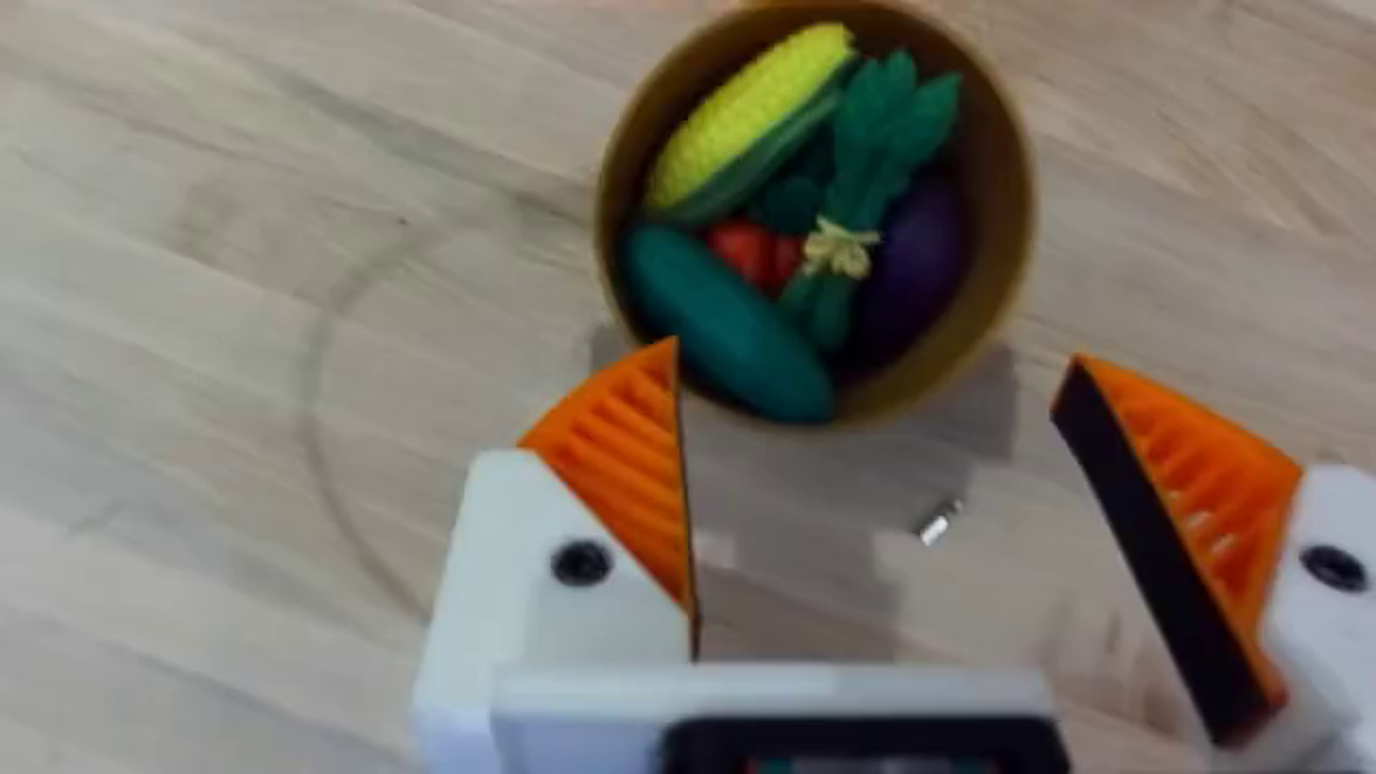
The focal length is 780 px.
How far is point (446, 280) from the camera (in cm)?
35.9
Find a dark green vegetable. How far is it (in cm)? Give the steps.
Pixel: (729, 323)
Endpoints: (629, 244), (825, 419)
Size in pixels = √((825 - 629)² + (419 - 244)²) = 263 px
True size ≈ 9.5 cm
Depth = focal length · true size / size in pixels = 780 · 9.5 / 263 = 28.2 cm
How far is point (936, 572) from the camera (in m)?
0.350
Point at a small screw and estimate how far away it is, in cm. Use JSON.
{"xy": [940, 523], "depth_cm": 35.1}
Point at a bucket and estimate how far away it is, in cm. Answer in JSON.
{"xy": [990, 259], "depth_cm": 27.4}
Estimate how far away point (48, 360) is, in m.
0.358
